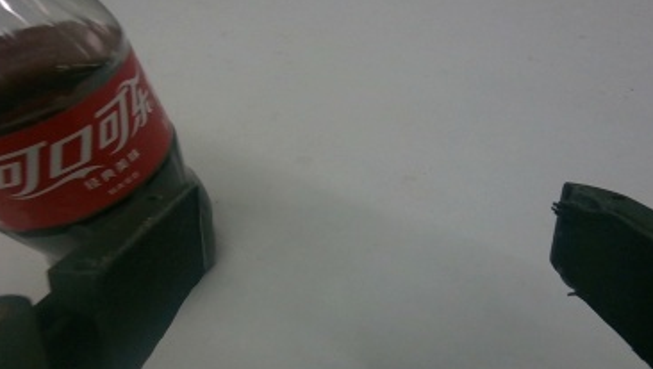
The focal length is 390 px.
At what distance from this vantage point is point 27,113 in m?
0.104

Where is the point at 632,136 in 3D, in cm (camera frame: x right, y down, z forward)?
(16.6, -2.6, 20.3)

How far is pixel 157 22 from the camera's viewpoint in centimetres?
37.0

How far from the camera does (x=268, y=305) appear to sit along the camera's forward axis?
16.6 centimetres

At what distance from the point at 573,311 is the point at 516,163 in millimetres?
81

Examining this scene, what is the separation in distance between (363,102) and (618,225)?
0.192 metres

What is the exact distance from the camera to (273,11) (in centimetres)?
35.6

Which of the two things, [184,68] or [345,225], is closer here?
[345,225]

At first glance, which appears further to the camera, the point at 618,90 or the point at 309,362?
the point at 618,90

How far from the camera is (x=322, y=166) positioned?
8.51 inches

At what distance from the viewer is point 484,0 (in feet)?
1.063

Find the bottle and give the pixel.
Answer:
[50, 122]

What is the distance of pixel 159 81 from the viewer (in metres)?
0.297

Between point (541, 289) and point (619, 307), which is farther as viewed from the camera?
point (541, 289)

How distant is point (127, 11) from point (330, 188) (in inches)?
13.04

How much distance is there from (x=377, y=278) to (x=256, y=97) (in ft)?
0.522

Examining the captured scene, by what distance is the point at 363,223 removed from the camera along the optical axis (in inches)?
7.38

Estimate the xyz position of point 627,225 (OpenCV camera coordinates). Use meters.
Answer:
(0.055, 0.008, 0.069)
